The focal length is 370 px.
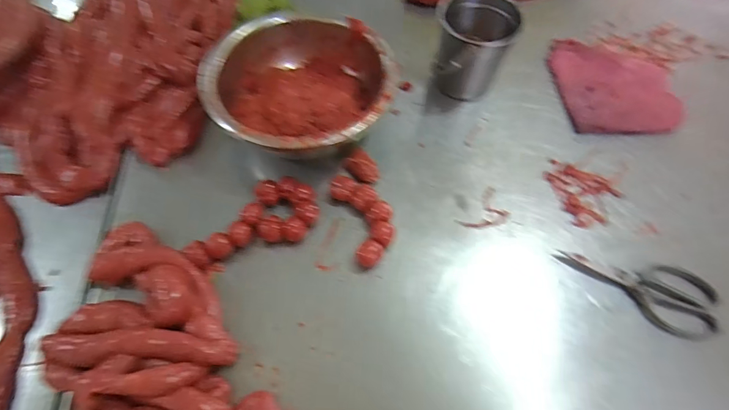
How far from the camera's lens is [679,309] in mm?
474

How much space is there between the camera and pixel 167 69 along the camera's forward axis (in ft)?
2.091

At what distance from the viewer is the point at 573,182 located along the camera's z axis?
58.3 cm

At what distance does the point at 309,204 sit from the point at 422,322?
233 millimetres

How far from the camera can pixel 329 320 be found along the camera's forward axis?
0.497 m

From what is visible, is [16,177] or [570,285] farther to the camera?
[16,177]

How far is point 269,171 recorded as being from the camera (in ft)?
2.254

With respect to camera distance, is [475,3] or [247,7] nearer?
[475,3]

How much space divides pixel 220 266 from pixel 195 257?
3.4 centimetres

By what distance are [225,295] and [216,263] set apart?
4.8 centimetres

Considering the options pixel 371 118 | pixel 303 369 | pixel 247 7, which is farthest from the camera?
pixel 247 7

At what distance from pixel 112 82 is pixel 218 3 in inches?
10.49

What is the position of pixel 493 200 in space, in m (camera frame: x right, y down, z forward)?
(0.198, -0.007, 0.570)

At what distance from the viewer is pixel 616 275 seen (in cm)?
49.5

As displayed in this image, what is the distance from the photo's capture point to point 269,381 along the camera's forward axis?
0.453 meters

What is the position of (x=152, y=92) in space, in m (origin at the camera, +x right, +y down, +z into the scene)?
(-0.356, -0.189, 0.624)

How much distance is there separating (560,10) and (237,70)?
2.163ft

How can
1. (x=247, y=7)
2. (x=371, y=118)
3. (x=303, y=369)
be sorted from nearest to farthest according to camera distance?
(x=303, y=369) → (x=371, y=118) → (x=247, y=7)

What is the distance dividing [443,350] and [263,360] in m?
0.233

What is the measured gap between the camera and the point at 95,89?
59.6 cm

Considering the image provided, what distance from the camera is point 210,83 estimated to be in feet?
1.803

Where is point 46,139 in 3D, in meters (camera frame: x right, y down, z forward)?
(-0.487, -0.100, 0.570)
